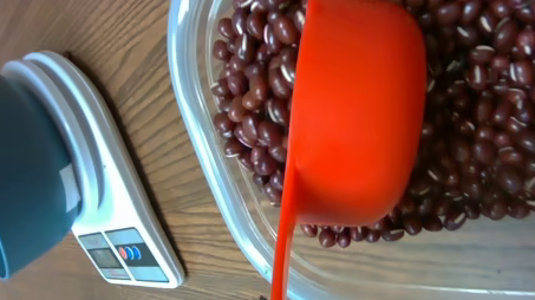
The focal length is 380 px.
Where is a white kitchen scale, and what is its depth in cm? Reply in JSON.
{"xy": [117, 229], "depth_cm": 32.8}
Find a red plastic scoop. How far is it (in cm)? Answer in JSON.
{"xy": [358, 98], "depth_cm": 8.8}
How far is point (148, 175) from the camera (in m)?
0.304
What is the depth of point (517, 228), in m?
0.146
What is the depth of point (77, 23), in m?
0.290
